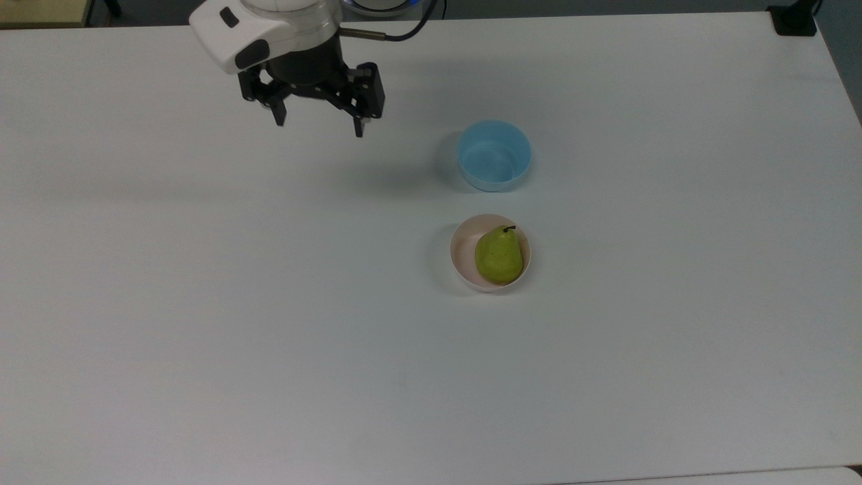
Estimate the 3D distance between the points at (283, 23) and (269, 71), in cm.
12.4
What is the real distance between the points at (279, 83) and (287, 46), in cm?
13.0
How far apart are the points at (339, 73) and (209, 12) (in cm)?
13.6
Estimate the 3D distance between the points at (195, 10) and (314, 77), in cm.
11.7
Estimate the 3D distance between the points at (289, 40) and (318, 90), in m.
0.102
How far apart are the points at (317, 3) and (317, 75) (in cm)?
8.8
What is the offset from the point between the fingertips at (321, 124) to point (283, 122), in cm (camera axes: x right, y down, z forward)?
-4.4, -0.1, -0.5
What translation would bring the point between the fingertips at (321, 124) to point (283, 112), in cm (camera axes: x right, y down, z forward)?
-4.3, -1.3, -0.7
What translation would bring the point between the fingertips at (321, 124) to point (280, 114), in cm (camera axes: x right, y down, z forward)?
-4.4, -0.8, -1.7
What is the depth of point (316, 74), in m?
0.575
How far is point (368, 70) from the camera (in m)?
0.612
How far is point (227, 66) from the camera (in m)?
0.507
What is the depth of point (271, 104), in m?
0.662
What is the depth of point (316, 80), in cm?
58.2
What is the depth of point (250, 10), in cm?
50.1
